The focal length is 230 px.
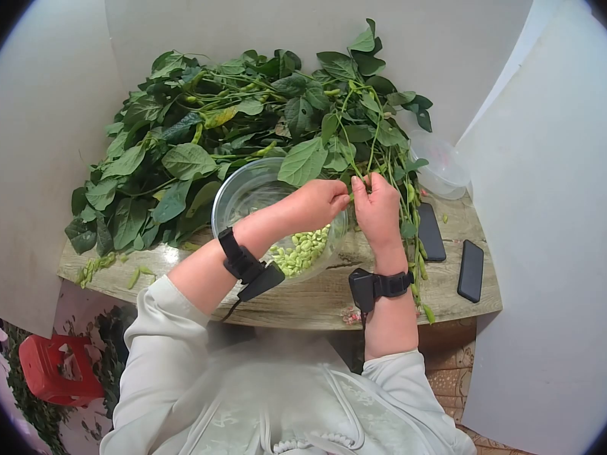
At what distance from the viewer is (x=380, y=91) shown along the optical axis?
55.8 centimetres

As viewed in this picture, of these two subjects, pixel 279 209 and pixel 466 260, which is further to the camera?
pixel 466 260

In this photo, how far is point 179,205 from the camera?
1.206ft

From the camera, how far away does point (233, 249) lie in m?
0.276

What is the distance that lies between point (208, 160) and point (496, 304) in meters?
0.814

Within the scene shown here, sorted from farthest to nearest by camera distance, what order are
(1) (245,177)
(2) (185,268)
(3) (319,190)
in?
1. (1) (245,177)
2. (3) (319,190)
3. (2) (185,268)

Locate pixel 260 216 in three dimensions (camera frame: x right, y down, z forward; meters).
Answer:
(-0.053, -0.014, 0.285)

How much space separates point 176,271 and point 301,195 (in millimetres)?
191

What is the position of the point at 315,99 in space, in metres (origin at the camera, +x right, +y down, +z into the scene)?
(0.023, -0.261, 0.425)

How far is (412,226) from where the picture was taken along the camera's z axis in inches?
17.97

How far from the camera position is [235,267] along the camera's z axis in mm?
276

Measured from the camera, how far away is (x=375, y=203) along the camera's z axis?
327 millimetres

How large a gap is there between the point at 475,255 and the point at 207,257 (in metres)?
0.636

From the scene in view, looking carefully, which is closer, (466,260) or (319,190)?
(319,190)

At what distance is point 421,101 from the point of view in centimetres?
58.5

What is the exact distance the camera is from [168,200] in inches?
15.17

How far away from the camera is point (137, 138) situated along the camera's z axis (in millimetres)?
465

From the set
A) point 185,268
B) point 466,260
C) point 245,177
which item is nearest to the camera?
point 185,268

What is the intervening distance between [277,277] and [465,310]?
467 millimetres

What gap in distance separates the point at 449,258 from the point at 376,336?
1.013ft

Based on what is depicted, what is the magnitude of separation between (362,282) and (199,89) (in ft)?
1.884

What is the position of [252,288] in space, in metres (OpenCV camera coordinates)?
(-0.072, 0.085, 0.314)
